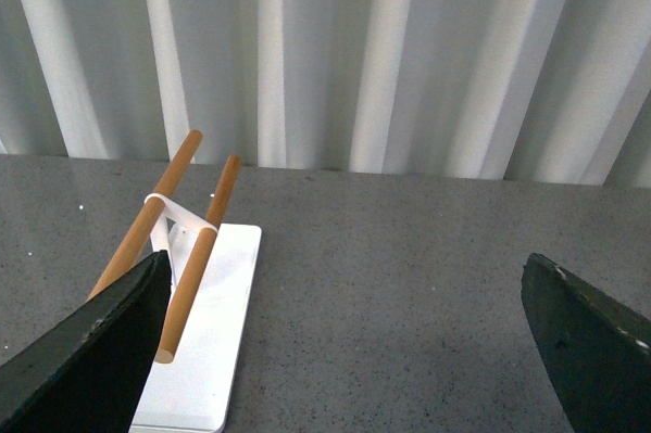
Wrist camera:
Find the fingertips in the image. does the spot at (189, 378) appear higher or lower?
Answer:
lower
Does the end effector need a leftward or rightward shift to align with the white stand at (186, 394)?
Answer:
left
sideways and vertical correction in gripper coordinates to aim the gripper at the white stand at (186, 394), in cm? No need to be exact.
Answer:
11 cm to the left; 27 cm down
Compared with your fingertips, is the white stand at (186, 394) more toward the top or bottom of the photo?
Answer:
bottom
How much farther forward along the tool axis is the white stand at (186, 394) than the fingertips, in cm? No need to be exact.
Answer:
around 14 cm
